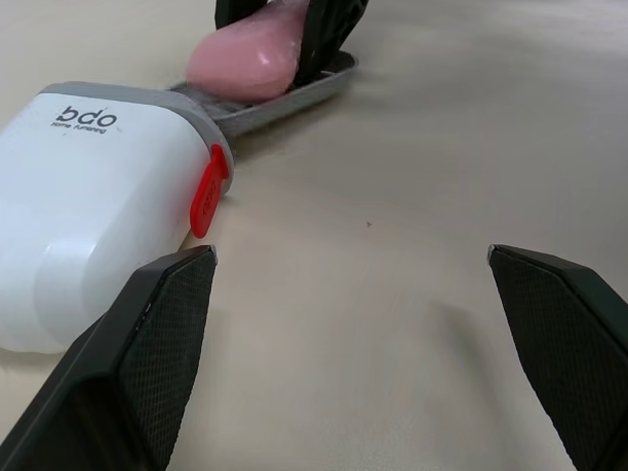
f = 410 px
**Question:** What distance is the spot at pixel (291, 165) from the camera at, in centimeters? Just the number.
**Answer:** 15.9

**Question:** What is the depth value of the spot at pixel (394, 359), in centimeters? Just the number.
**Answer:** 10.6

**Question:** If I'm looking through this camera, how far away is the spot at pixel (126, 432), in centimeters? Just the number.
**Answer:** 6.1

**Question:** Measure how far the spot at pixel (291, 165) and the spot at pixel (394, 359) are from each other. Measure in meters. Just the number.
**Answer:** 0.085

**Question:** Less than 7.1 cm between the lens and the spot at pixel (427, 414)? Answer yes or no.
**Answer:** no

